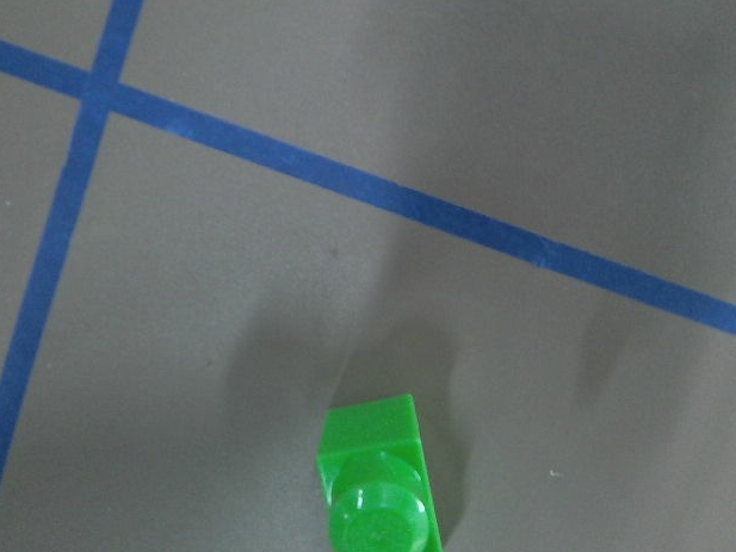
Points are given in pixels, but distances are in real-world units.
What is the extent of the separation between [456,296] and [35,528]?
0.582 feet

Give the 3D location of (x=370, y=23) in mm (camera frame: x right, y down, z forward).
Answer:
(1, -84, 183)

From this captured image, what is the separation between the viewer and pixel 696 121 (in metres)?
0.186

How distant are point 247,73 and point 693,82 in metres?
0.150

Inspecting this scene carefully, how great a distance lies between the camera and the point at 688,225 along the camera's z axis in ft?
0.626

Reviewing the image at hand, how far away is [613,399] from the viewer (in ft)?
0.649

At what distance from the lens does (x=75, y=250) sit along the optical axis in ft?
0.631

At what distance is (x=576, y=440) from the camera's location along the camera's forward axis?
200 mm

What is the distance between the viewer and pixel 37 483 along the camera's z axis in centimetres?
20.3

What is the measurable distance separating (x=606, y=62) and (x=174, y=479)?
0.692ft

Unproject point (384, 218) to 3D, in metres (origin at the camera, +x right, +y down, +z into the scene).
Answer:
(0.006, -0.020, 0.191)

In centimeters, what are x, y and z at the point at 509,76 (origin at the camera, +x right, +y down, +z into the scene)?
(4.8, -6.7, 18.5)

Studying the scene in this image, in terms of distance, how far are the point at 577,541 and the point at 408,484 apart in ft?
0.308

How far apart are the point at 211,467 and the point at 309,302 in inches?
2.81

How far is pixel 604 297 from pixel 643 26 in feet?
0.302

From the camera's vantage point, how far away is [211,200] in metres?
0.190

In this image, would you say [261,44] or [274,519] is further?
[274,519]

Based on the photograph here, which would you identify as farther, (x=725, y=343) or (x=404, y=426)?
(x=725, y=343)

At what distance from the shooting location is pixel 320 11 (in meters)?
0.182

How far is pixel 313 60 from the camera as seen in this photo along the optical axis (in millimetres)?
184
